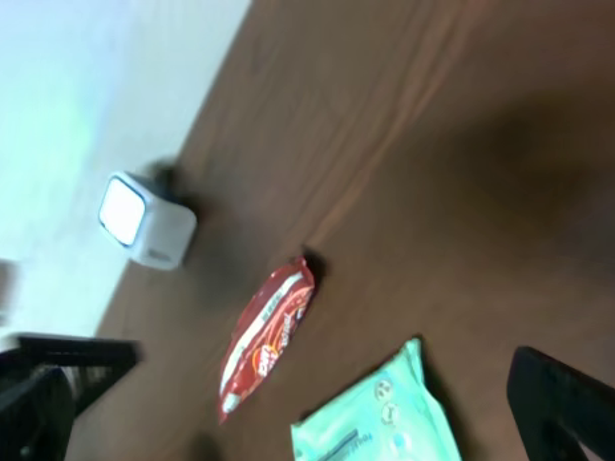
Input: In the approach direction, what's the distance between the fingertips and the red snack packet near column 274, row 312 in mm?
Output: I'd say 213 millimeters.
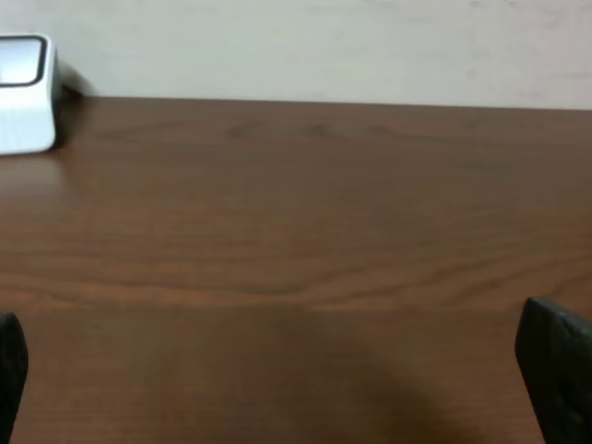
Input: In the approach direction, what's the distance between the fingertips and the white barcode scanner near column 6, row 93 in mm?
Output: I'd say 368 millimeters.
